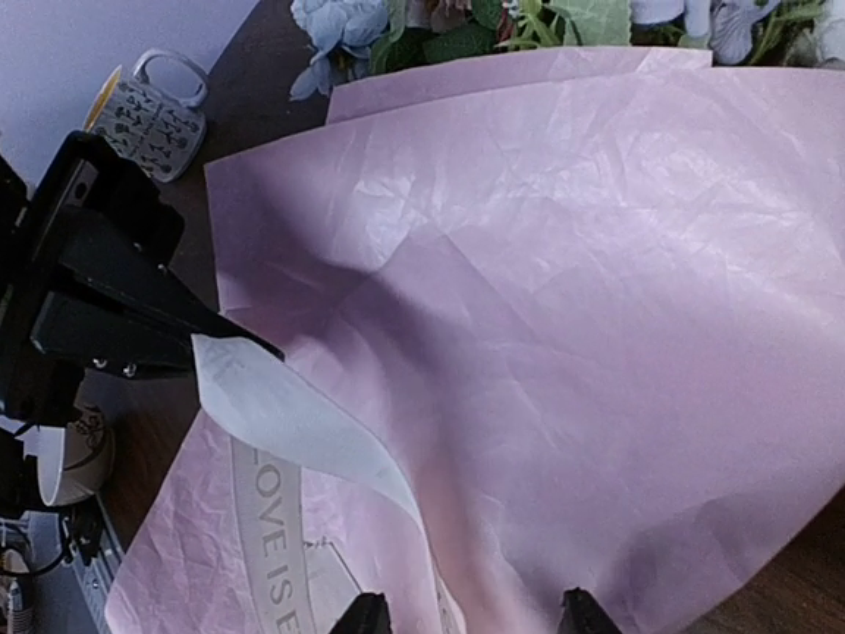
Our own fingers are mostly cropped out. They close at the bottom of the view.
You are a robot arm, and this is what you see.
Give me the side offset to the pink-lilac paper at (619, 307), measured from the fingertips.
Right by 1.5 inches
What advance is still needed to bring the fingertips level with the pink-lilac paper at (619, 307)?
About 2.1 inches
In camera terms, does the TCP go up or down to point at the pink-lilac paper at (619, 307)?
Up
